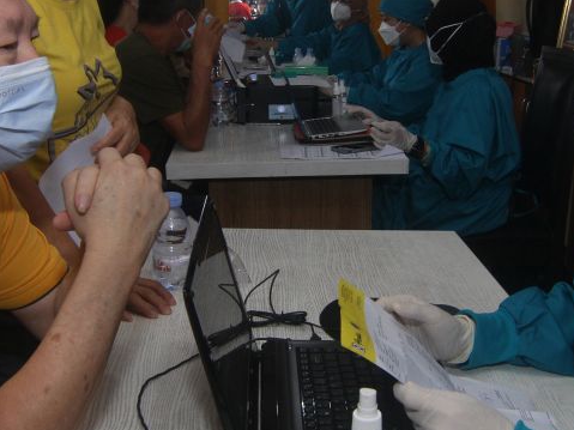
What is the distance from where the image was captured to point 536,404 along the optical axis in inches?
45.7

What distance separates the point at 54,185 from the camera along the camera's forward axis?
193 centimetres

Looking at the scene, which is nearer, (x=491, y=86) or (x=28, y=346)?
(x=28, y=346)

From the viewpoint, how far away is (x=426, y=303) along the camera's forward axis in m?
1.22

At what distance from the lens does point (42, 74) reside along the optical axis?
1.14 m

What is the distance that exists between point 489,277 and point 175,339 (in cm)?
65

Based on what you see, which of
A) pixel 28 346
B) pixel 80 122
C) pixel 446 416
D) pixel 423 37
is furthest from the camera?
pixel 423 37

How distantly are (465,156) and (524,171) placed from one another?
276 millimetres

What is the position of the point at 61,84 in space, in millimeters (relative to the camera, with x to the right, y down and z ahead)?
(-484, -283, 1789)

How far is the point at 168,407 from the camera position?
3.79 feet

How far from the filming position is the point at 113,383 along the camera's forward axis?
4.01 ft

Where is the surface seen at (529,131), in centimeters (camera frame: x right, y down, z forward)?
(88, -30, 292)

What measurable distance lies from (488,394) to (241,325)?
14.7 inches

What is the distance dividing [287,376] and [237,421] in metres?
0.21

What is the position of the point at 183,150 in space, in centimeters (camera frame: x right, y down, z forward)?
(-36, -23, 287)

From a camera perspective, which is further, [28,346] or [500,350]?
[28,346]

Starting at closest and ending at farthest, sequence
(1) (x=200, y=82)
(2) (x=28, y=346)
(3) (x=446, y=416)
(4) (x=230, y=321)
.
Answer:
(3) (x=446, y=416) < (4) (x=230, y=321) < (2) (x=28, y=346) < (1) (x=200, y=82)

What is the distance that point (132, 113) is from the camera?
2.17 m

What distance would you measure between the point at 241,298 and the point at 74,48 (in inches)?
31.8

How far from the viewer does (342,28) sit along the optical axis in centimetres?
583

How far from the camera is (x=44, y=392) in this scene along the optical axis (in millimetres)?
922

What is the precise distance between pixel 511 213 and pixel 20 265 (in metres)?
2.03

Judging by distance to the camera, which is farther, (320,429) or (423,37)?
(423,37)
